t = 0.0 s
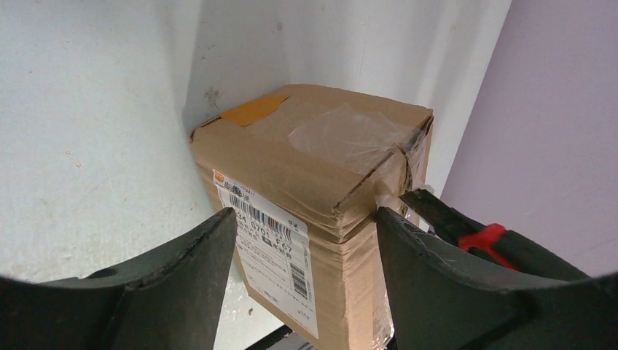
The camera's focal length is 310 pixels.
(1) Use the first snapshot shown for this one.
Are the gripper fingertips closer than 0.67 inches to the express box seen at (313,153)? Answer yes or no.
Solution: No
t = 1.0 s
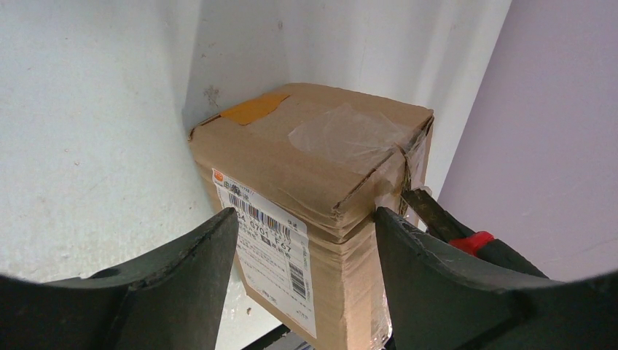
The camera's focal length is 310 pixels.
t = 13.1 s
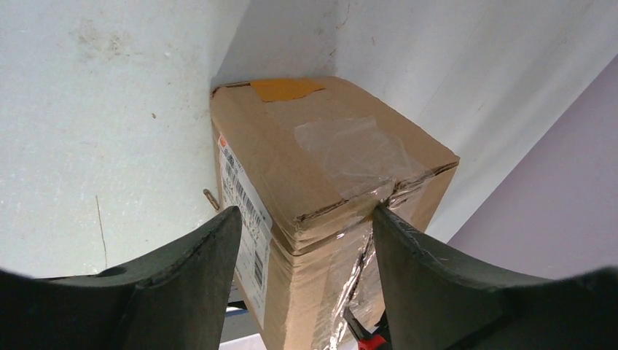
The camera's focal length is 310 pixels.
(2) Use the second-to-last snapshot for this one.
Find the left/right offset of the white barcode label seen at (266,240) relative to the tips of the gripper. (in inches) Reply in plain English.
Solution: I need to move sideways to line up with the white barcode label seen at (266,240), and the move is 0.9 inches to the left.
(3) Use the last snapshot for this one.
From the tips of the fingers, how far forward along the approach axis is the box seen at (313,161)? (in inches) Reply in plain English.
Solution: The approach-axis offset between the TCP and the box seen at (313,161) is 0.6 inches.
